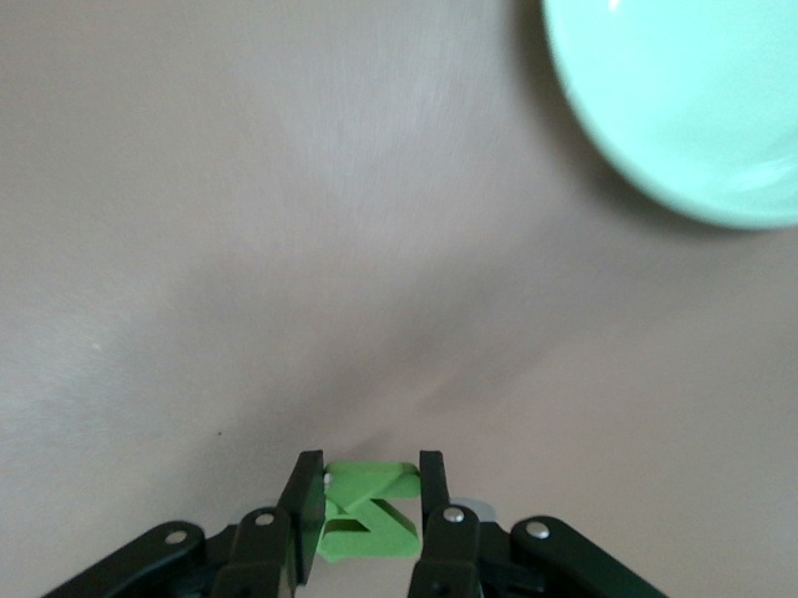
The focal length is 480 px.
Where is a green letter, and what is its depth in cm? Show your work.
Pixel: (364, 513)
Edges: (368, 462), (368, 557)
Size in pixels = 557 - 462 = 95 px
True size ~ 3.1 cm
Depth = focal length * true size / size in pixels = 480 * 3.1 / 95 = 15.7 cm
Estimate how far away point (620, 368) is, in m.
0.227
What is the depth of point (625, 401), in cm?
23.0
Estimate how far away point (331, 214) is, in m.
0.203
